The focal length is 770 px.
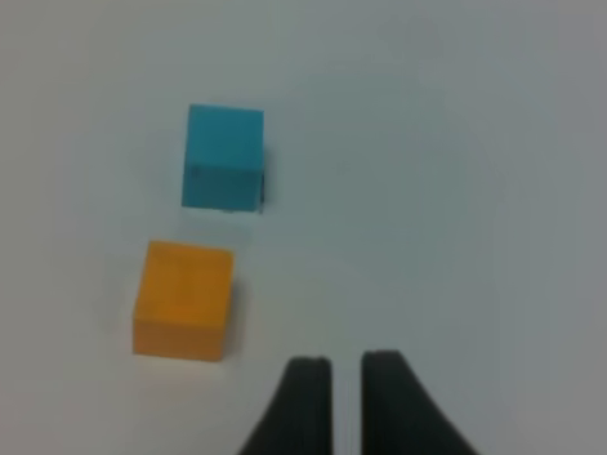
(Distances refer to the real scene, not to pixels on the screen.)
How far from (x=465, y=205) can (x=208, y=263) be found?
16.9cm

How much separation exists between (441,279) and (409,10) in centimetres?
22.0

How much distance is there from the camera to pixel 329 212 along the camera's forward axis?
437 millimetres

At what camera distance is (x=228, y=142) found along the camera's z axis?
40.1cm

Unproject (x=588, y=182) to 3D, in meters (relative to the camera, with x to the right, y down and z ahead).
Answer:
(0.174, -0.028, 0.476)

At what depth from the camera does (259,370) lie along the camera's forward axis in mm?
377

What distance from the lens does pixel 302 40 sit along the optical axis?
0.512 m

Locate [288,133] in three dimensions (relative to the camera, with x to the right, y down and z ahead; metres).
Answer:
(-0.009, -0.057, 0.465)

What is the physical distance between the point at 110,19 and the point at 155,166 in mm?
121

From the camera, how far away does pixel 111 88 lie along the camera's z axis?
1.516 ft

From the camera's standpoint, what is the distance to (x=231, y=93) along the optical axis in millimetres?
476

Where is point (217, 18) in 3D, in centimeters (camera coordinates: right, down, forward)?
(-5.7, -13.8, 51.1)

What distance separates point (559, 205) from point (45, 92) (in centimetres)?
30.9

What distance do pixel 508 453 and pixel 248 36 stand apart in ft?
1.439

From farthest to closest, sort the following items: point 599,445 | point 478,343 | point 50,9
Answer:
point 50,9
point 478,343
point 599,445

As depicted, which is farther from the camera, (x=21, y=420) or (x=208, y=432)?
(x=21, y=420)

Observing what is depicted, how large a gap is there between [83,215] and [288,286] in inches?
4.49

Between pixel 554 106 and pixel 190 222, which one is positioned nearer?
pixel 190 222

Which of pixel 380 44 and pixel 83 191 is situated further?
pixel 380 44

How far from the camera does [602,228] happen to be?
0.457 m

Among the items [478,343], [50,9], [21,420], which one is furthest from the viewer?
[50,9]

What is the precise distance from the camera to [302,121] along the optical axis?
0.472 metres

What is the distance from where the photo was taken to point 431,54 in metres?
0.523
